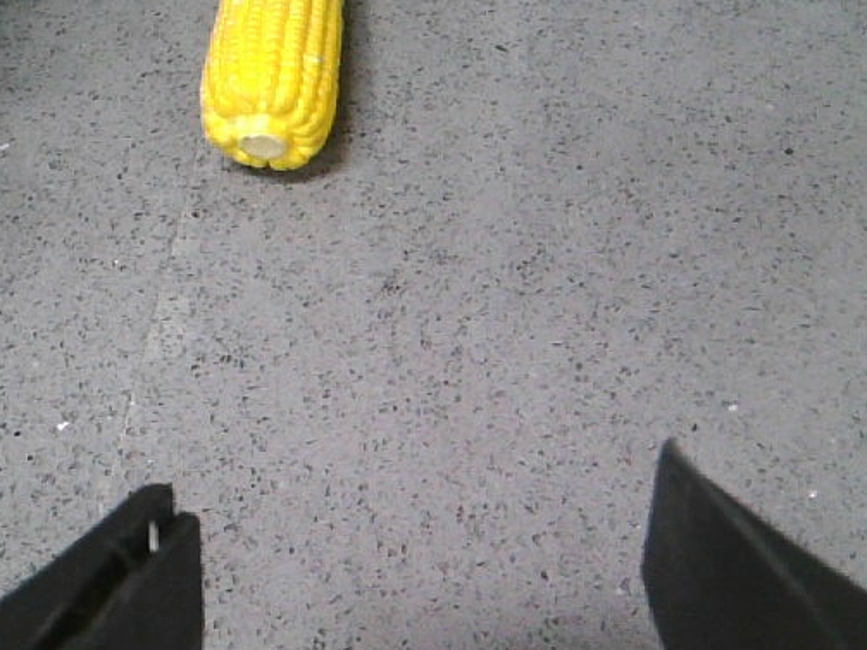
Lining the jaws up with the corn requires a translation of 52 millimetres to the left and 43 millimetres up.
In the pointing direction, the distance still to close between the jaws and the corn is 223 millimetres.
